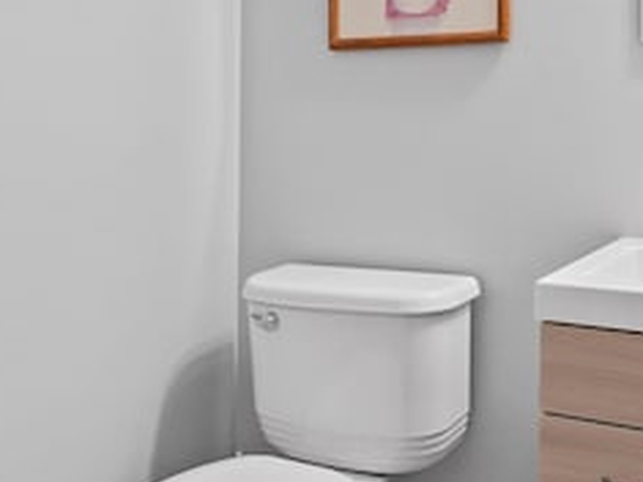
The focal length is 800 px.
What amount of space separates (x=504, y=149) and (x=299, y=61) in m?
0.54

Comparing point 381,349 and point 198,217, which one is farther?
point 198,217

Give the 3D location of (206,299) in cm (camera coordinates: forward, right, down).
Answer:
(192, -24, 13)

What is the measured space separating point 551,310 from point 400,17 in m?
0.81

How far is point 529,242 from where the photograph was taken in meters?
1.56

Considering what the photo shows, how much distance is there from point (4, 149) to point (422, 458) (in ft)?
3.03

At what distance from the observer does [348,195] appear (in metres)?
1.79

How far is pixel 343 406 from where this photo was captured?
5.10 ft

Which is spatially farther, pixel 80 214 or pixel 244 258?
pixel 244 258

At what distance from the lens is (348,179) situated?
1.78m

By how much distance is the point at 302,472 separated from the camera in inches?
58.8

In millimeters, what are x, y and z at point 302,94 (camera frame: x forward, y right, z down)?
(1839, -36, -335)

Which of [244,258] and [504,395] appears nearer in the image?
[504,395]

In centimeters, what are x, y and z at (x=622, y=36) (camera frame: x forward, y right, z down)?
(142, 57, -38)

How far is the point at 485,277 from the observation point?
161cm

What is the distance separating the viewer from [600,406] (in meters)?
1.08

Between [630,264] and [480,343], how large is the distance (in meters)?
0.40

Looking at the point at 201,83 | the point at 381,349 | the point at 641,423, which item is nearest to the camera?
the point at 641,423

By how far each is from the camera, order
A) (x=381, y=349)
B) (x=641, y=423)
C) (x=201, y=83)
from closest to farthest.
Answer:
(x=641, y=423), (x=381, y=349), (x=201, y=83)

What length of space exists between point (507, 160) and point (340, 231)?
427 millimetres

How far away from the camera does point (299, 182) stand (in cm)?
186

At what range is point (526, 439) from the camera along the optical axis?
159 cm

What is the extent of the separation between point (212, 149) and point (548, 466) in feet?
3.55
